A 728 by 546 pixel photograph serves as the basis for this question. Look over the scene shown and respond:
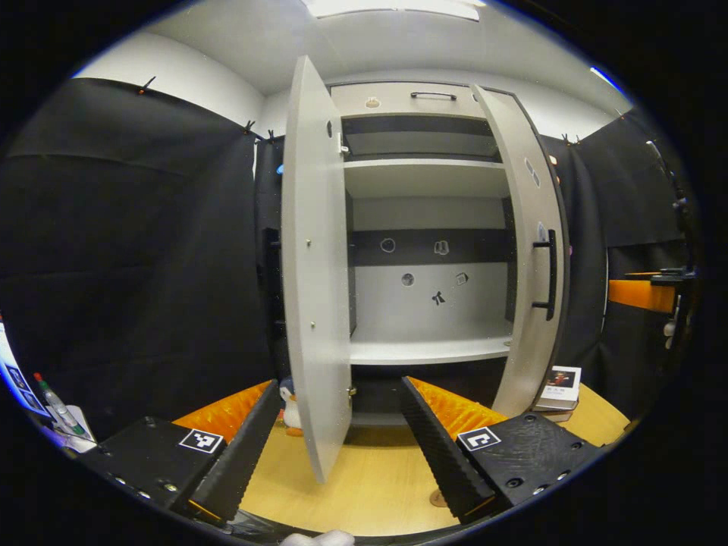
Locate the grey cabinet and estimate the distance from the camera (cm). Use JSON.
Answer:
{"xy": [428, 349], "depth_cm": 52.0}

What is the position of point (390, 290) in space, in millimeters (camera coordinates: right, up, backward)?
(79, -60, -718)

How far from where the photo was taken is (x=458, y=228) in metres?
0.688

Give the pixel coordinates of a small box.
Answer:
(560, 387)

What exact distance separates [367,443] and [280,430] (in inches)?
13.58

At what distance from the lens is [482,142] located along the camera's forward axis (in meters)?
0.544

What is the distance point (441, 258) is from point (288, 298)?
575mm

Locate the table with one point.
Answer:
[378,485]

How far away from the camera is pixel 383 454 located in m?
0.460

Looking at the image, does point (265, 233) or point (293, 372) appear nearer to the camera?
point (293, 372)

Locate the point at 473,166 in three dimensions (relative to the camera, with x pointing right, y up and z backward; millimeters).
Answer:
(237, 253, -430)

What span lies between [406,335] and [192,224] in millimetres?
855

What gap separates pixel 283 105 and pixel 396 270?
1827mm

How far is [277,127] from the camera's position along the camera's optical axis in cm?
144.8

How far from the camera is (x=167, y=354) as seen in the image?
1.953 feet

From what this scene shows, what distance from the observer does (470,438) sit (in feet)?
0.227

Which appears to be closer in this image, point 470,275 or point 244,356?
point 470,275

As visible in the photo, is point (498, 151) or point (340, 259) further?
point (498, 151)

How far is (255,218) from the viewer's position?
105.1cm

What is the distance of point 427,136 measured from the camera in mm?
543
